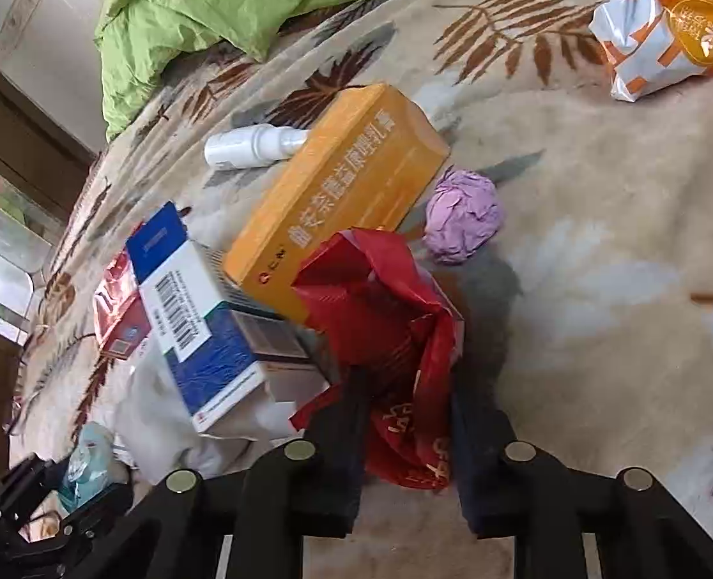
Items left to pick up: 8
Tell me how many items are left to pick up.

8 items

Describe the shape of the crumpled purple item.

It is roughly round, like a ball.

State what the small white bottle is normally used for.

Holding and dispensing liquid

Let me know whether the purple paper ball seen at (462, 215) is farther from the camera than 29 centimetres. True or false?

false

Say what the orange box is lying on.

The orange box is lying on a beige cloth with a leaf pattern.

